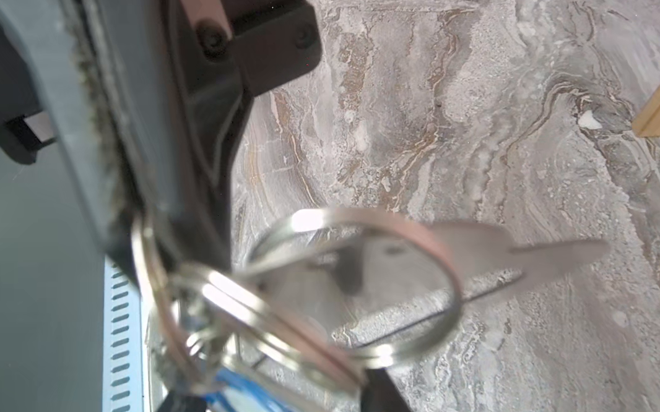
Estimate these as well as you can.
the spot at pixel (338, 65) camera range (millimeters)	511
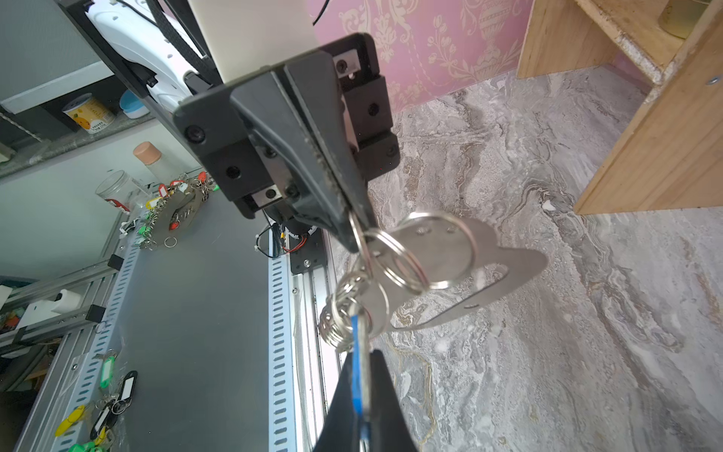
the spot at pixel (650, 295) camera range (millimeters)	336
